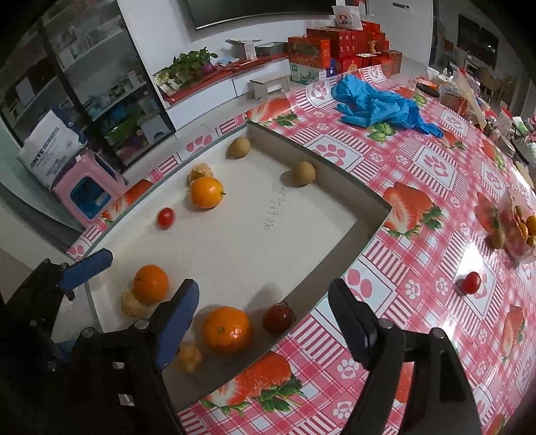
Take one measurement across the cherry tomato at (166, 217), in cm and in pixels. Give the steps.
Physical size ~ 2.5 cm
Edge pixels: (166, 207), (166, 229)
Size in pixels = 229 - 207 = 22 px
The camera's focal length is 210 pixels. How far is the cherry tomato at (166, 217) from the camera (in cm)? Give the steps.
Distance = focal length * physical size / size in pixels = 210 * 2.5 / 22 = 23.9 cm
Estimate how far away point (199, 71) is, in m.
1.155
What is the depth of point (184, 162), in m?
0.226
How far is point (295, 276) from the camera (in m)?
0.175
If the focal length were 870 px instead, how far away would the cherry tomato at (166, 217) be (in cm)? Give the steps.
Distance = focal length * physical size / size in pixels = 870 * 2.5 / 22 = 98.9 cm
